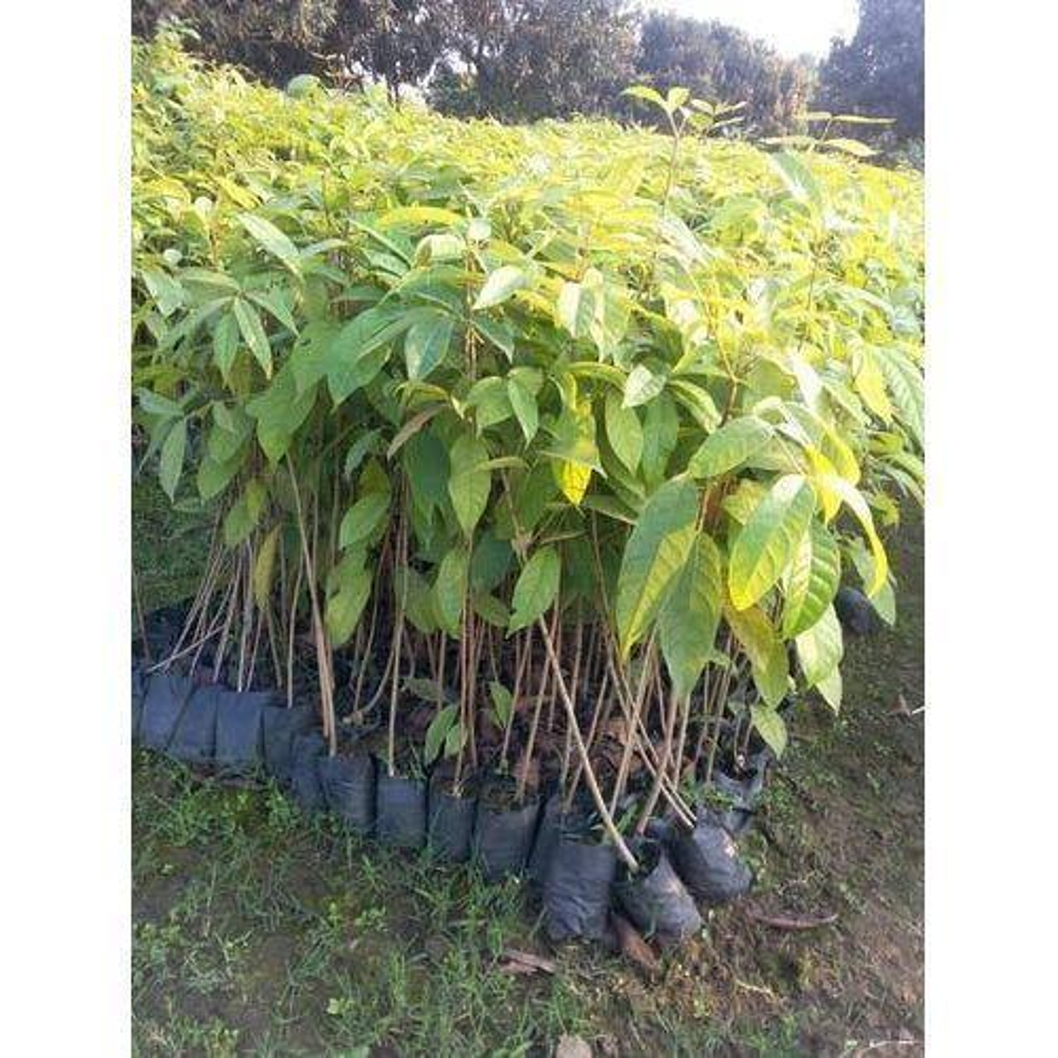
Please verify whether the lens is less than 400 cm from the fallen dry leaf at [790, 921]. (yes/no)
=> yes
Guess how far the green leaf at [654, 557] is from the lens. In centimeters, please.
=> Roughly 169.4 cm.
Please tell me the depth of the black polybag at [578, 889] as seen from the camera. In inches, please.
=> Depth: 83.2 in.
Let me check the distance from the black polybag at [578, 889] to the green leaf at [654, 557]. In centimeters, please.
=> Around 62.4 cm.
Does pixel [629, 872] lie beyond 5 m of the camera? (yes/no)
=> no
